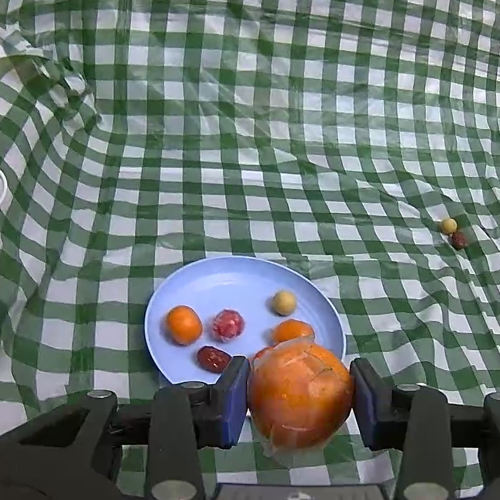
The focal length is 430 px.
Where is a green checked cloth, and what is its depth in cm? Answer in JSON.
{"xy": [297, 87], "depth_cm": 70.7}
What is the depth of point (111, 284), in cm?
43.5
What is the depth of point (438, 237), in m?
0.654
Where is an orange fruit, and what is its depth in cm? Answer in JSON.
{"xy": [182, 324], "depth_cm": 39.2}
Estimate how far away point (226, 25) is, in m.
0.625
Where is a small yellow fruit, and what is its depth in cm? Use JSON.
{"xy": [284, 300], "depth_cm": 46.2}
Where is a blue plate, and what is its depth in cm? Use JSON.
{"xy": [211, 285], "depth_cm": 46.8}
